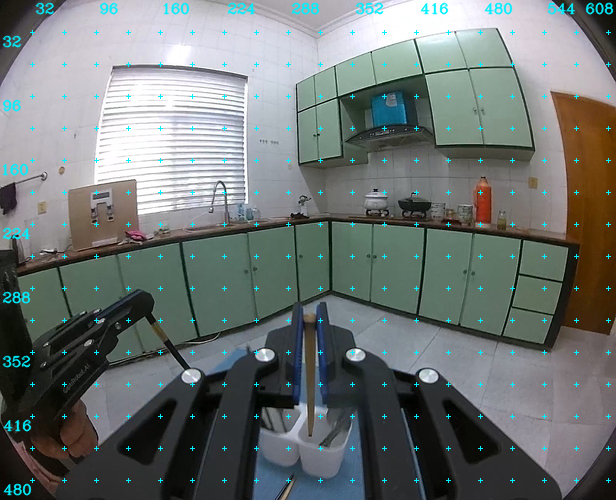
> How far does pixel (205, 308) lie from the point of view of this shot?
1.49 m
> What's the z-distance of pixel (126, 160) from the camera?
1.36 m
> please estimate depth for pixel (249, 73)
1.92 m
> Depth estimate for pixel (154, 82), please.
1.32 m
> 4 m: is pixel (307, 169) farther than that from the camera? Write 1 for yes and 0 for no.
0
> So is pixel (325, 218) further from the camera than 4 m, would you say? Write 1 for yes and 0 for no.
0
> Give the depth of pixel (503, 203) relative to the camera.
1.44 m
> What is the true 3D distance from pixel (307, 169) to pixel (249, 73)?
1.33 m
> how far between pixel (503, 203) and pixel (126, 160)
3.09 m
